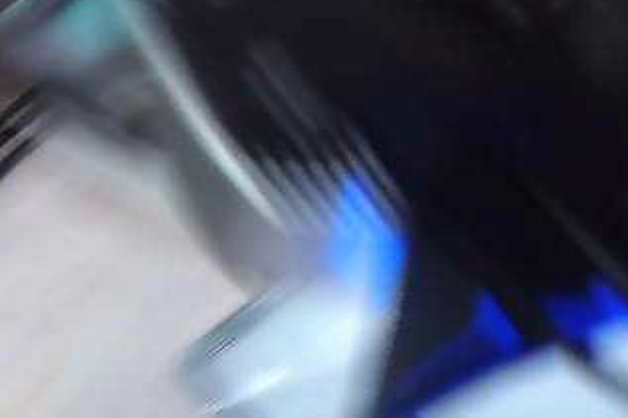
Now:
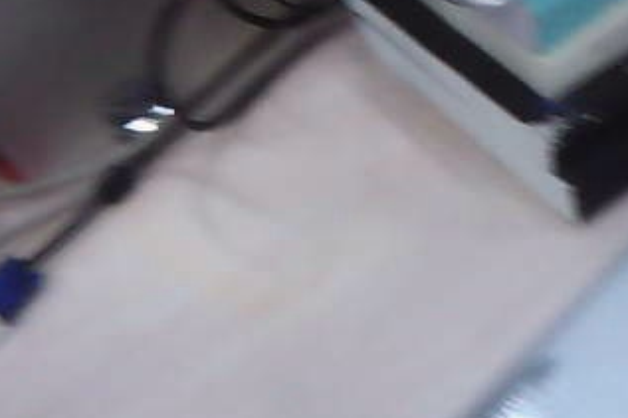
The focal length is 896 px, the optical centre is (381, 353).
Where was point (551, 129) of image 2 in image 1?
hidden
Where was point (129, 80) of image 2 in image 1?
out of view
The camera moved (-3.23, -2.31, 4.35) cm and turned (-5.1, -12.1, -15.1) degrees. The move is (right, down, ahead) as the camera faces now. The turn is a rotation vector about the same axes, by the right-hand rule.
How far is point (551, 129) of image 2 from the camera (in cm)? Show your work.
Same point in image 1: hidden, so can't triangulate
Estimated depth ~ 42.2 cm
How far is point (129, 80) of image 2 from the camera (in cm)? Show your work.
Same point in image 1: out of view, so can't triangulate
Estimated depth ~ 56.3 cm
